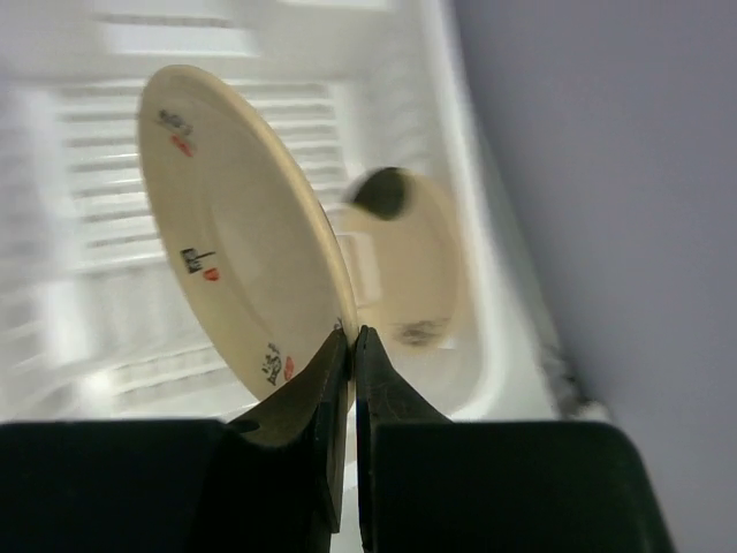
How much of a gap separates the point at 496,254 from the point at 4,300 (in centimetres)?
45.9

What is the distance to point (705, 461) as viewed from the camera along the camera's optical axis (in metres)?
0.458

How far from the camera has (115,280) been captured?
14.12 inches

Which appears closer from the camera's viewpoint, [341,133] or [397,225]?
[397,225]

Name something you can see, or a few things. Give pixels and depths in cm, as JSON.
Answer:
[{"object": "cream plate", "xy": [230, 264], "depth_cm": 21.6}]

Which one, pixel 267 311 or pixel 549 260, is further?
pixel 549 260

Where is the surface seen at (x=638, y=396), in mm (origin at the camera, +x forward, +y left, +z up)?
(499, -296, -130)

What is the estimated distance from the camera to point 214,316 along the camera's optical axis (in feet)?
0.768

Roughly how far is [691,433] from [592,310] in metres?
0.154

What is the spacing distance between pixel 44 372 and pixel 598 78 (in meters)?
0.507

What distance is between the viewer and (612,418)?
549mm

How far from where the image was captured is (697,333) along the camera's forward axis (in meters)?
0.409

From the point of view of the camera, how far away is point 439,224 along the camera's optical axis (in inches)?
12.89

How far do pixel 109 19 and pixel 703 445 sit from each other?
64.5 centimetres

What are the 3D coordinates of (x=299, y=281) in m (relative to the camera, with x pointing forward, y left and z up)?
(0.173, 0.027, -0.001)

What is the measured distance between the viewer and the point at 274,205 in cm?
16.2

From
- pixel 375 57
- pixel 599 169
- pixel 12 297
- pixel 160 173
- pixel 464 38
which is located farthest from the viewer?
pixel 464 38

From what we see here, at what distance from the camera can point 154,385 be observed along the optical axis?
1.187ft
